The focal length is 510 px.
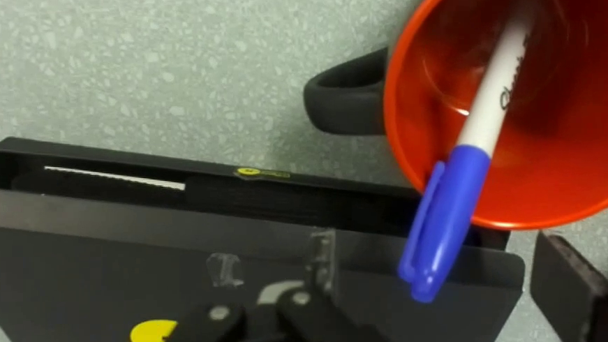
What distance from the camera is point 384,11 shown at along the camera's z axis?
225mm

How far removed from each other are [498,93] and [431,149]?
29mm

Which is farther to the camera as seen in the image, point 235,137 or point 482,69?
point 235,137

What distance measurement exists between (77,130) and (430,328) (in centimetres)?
20.3

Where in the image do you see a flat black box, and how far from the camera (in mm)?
(224,223), 219 mm

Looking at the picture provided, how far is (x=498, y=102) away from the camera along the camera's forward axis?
0.167 metres

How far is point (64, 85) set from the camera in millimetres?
261

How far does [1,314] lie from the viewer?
0.900 ft

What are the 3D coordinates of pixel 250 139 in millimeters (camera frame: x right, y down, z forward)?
(-26, -16, 261)

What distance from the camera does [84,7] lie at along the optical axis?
0.796ft

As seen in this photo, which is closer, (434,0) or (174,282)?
(434,0)

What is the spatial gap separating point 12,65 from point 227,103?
104 millimetres

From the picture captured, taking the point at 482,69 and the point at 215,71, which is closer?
the point at 482,69

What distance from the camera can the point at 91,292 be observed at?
0.816 feet

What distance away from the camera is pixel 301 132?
25.6 centimetres

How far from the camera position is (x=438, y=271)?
14.4 centimetres

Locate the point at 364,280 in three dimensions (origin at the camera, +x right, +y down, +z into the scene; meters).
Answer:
(0.026, 0.047, 0.216)

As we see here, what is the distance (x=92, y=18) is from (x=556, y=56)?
8.00 inches
